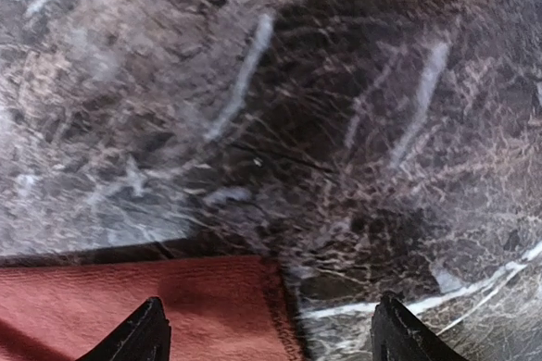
how far from the towel at column 46, row 316 are the gripper tips right now
Answer in inches. Answer in a sentence. Distance from the claw tips to the towel at column 46, row 316 is estimated at 4.4 inches.
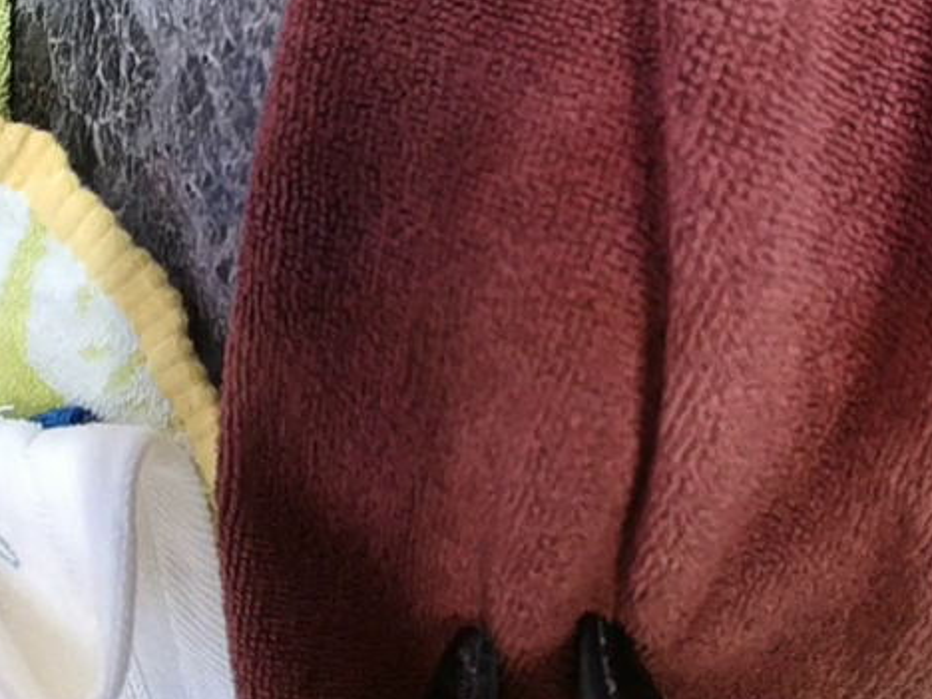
how far from the maroon cloth at column 709, row 277 are the gripper tips right now
Answer in inches. Answer in a sentence. Distance from the claw tips to the maroon cloth at column 709, row 277 is estimated at 2.4 inches.
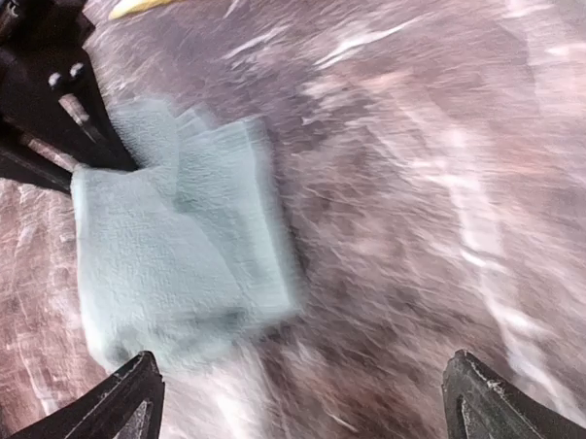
how far from the pale mint-green towel at column 221, row 245 are the gripper tips right now
Answer in inches. Answer in a sentence. Distance from the claw tips to the pale mint-green towel at column 221, row 245 is estimated at 2.9 inches.
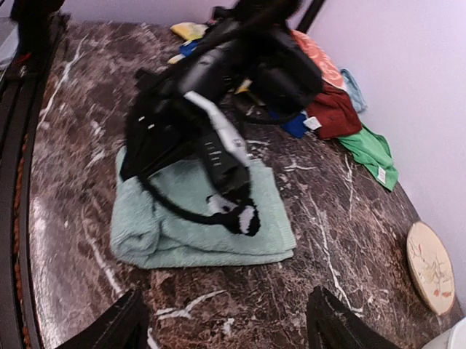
how far from the pale mint-green towel at column 149, row 238 are the gripper tips right now
Answer in inches. Answer in a sentence. Distance from the claw tips to the pale mint-green towel at column 149, row 238 is estimated at 4.3 inches.
